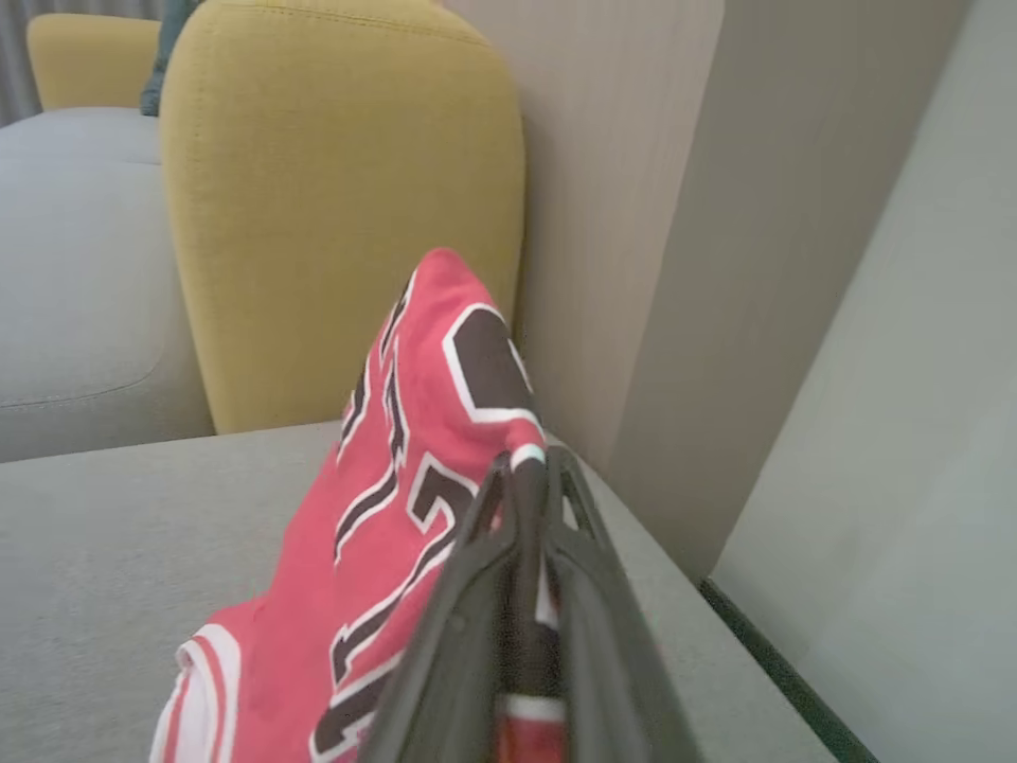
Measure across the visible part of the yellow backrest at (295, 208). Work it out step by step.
Actual size ≈ 29.3 cm
Opposite edges: (171, 221), (522, 186)
Apparent size = sqrt((522 - 171)^2 + (221 - 186)^2) = 353 px
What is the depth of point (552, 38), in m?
0.448
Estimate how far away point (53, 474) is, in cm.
32.7
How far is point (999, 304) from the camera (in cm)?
37.9
